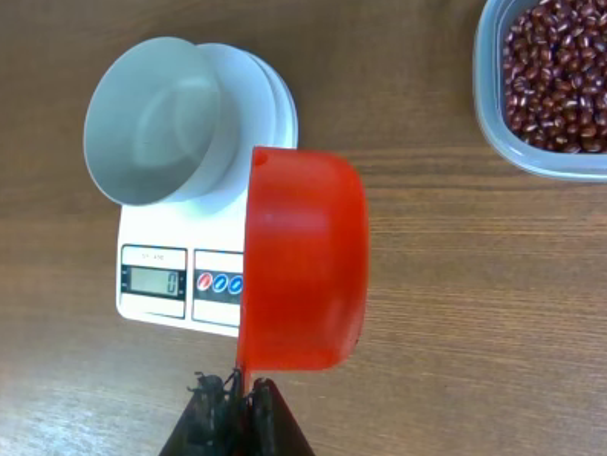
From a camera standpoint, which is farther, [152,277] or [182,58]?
[152,277]

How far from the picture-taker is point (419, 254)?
0.338m

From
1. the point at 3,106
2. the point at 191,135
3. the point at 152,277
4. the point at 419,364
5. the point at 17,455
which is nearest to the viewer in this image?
the point at 419,364

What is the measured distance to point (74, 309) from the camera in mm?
448

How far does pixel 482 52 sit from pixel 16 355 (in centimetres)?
48.4

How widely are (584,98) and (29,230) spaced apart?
0.482 m

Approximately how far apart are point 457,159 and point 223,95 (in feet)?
0.519

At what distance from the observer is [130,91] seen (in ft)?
1.199

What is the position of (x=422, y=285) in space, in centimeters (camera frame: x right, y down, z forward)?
(7.6, 3.7, 33.4)

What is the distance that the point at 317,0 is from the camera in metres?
0.392

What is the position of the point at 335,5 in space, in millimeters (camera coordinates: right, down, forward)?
(24, -172, 385)

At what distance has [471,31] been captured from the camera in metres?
0.344

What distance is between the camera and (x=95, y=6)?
1.609 feet

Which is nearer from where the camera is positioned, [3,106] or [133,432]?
[133,432]

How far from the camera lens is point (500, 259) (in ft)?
1.049

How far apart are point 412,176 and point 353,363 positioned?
132 millimetres

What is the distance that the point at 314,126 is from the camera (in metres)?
0.379

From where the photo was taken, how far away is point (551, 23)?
10.87 inches

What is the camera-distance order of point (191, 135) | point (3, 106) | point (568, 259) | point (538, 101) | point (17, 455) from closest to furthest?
1. point (538, 101)
2. point (568, 259)
3. point (191, 135)
4. point (17, 455)
5. point (3, 106)

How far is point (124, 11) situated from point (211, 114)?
0.202 metres

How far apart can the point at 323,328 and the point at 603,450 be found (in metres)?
0.269

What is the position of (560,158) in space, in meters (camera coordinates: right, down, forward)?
(0.119, -0.033, 0.245)

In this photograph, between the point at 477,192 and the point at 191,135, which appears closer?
the point at 477,192
